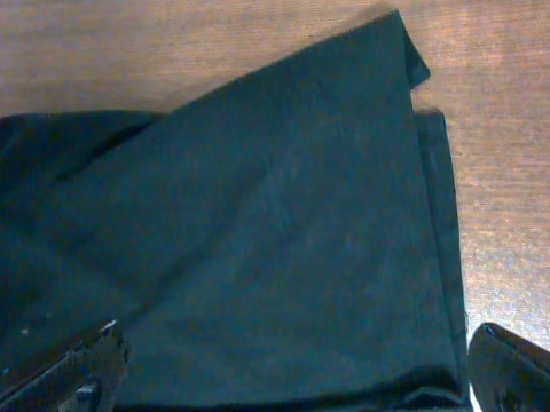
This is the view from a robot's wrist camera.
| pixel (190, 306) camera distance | 26.0 centimetres. |
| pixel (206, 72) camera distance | 26.5 centimetres. |
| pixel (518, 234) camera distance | 21.9 centimetres. |
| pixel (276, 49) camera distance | 25.4 centimetres. |
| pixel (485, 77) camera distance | 22.5 centimetres. |
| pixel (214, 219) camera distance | 25.9 centimetres. |
